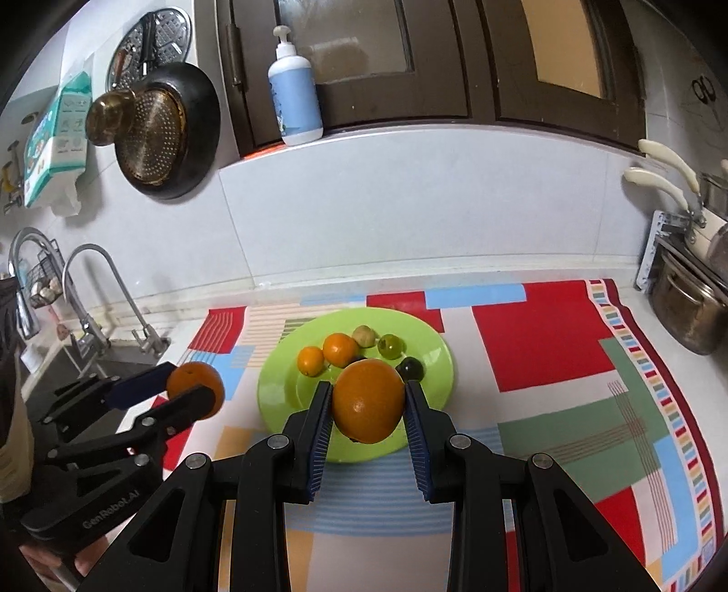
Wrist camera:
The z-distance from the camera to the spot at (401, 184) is 33 centimetres.
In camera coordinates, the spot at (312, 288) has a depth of 42 centimetres.
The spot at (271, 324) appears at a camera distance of 42 centimetres.
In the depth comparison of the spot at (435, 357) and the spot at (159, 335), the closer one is the spot at (435, 357).
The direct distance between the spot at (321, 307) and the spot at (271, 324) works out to 8 centimetres.
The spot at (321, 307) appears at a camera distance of 42 centimetres.
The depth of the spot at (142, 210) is 35 centimetres.
